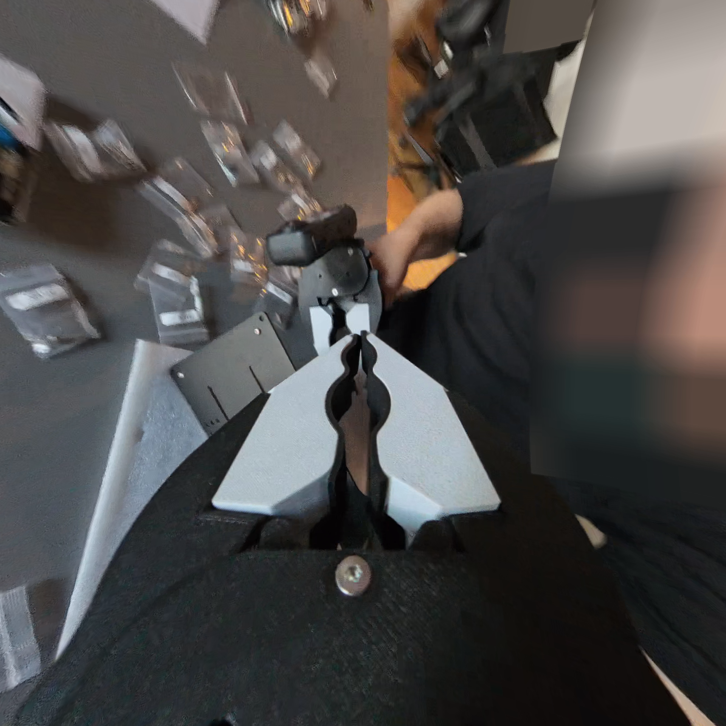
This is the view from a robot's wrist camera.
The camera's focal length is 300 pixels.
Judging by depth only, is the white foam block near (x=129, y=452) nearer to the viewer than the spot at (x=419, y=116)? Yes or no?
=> Yes
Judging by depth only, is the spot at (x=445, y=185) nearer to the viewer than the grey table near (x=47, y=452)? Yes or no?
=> No
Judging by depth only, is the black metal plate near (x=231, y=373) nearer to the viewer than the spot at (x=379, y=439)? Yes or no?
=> No
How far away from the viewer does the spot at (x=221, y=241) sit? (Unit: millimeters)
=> The camera is 329mm from the spot at (x=221, y=241).
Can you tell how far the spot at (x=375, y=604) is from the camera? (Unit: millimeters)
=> Somewhere near 47mm.
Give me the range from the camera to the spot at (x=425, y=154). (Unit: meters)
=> Somewhere near 2.339m.
